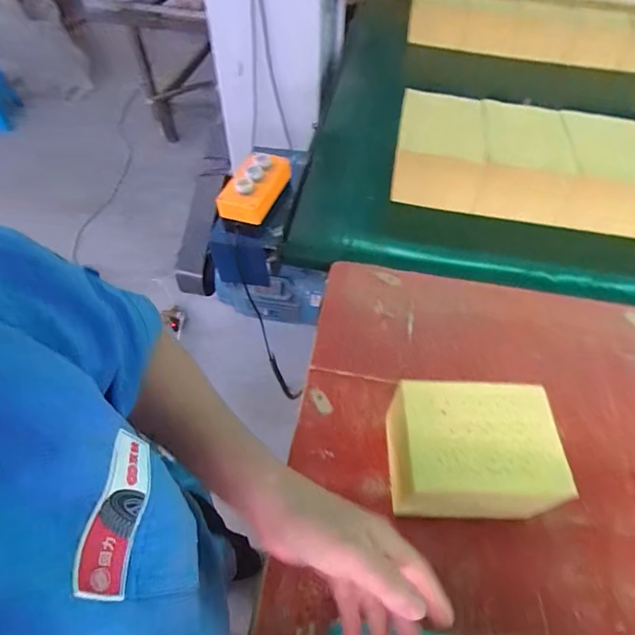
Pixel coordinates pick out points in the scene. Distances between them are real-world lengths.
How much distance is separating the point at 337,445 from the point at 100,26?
2.138 meters

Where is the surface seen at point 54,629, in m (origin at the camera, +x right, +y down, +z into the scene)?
(-0.103, 0.122, 0.157)

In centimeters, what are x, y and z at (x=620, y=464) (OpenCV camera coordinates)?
(38.9, 18.9, 49.8)

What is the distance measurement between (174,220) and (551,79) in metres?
1.452

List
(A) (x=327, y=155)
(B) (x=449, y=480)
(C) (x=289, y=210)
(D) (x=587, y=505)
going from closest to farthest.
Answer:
1. (B) (x=449, y=480)
2. (D) (x=587, y=505)
3. (C) (x=289, y=210)
4. (A) (x=327, y=155)

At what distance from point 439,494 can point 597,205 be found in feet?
2.207

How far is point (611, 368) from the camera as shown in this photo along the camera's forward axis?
594 mm

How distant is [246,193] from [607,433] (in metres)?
0.626

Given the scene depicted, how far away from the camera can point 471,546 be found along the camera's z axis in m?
0.427

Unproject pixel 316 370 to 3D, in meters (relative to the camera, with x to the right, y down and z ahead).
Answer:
(0.000, 0.074, 0.566)

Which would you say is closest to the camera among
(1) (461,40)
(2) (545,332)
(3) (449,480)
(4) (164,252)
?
(3) (449,480)

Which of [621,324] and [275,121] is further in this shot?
[275,121]

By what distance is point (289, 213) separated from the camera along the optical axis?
2.420 feet

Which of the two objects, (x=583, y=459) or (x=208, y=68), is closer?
(x=583, y=459)

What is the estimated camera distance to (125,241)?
5.941ft

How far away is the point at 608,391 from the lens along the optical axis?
56.7cm

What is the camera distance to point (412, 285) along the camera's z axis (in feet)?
2.215

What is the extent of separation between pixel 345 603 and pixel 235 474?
129 mm

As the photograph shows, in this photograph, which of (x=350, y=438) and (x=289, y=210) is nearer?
(x=350, y=438)

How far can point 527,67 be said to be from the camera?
129.3 centimetres

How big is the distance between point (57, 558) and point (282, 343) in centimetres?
120.9

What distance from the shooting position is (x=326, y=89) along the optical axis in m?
1.076

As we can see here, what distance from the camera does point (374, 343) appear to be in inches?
23.50
